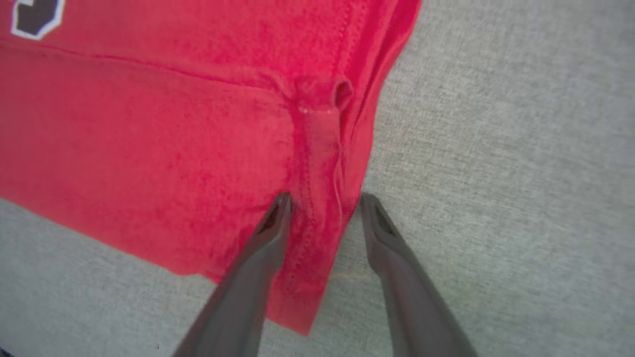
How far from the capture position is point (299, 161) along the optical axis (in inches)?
3.88

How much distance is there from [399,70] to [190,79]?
85 mm

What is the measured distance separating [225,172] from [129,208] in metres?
0.053

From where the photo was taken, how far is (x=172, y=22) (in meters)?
0.100

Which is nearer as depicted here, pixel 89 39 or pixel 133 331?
pixel 89 39

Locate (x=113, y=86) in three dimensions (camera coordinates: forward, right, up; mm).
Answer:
(108, -92, 42)

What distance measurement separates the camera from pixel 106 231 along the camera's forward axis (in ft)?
0.390

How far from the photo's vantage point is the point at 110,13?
0.336 ft

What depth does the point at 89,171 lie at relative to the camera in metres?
0.115

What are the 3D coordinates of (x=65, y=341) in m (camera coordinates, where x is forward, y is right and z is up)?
(0.138, -0.151, -0.099)

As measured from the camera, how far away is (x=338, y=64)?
0.093 metres

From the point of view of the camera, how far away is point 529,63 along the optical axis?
0.274 feet

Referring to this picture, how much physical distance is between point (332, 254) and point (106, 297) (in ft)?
0.413

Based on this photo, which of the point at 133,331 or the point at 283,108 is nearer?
the point at 283,108

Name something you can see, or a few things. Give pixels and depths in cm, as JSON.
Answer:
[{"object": "garment", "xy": [149, 123], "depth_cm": 10.8}]

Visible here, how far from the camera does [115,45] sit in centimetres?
10.4

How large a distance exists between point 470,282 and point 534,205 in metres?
0.038
